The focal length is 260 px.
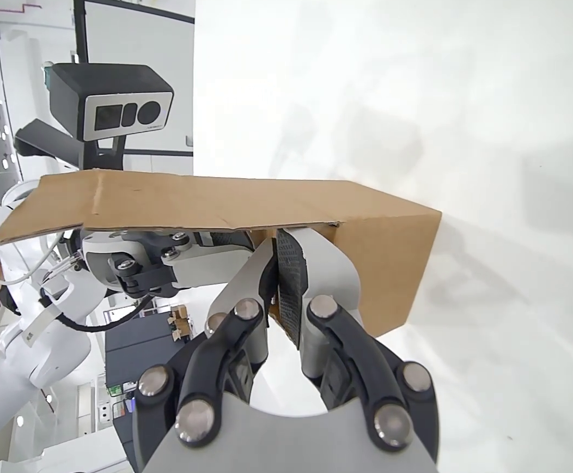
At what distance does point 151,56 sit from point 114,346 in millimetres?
4494

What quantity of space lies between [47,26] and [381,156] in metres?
7.24

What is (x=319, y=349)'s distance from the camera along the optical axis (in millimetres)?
83

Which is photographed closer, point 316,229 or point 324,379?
point 324,379

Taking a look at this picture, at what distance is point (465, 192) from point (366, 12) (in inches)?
5.61

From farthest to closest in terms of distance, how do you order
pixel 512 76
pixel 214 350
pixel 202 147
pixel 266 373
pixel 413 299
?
pixel 202 147, pixel 266 373, pixel 413 299, pixel 512 76, pixel 214 350

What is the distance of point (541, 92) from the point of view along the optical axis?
98 millimetres

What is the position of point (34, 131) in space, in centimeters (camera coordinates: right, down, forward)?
(-77.9, -32.3, 78.5)

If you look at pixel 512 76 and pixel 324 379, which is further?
pixel 512 76

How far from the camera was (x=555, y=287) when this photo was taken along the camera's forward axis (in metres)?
0.10

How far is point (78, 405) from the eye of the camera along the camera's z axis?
510.4cm

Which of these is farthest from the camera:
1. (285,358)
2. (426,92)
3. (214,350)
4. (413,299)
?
(285,358)

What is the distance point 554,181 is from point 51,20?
23.256ft

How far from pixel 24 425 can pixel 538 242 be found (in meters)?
7.60

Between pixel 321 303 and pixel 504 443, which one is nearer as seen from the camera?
pixel 321 303

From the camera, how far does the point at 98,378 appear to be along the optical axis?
5165 millimetres

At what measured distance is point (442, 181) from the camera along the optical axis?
142 mm

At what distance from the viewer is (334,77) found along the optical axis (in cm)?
20.6

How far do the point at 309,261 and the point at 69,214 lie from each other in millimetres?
82

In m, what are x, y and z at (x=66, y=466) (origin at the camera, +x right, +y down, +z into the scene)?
(-3.894, 4.033, 4.176)

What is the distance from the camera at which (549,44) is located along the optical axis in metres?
0.09

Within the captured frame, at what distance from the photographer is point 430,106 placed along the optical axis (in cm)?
14.2

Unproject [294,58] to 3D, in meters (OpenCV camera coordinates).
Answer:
(0.006, -0.171, 0.247)
